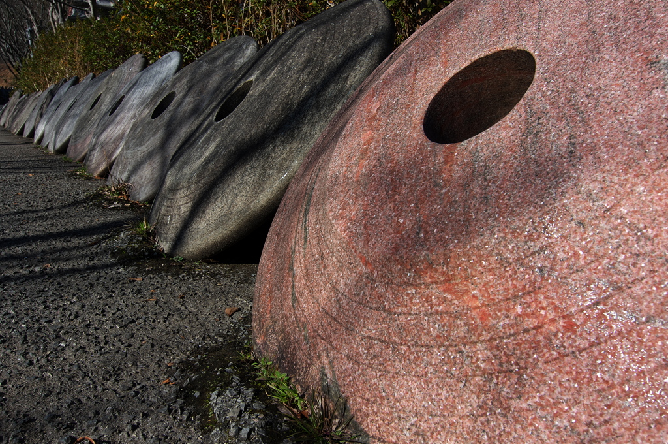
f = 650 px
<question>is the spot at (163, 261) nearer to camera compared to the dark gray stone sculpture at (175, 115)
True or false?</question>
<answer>true</answer>
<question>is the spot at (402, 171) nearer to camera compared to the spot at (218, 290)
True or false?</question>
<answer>true</answer>
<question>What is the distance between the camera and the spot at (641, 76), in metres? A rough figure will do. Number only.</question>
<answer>1.3</answer>
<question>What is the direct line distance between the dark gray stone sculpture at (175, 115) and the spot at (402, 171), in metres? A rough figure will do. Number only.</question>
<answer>1.8</answer>
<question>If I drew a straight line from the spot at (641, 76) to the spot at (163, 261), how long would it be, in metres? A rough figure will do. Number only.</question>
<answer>1.6</answer>
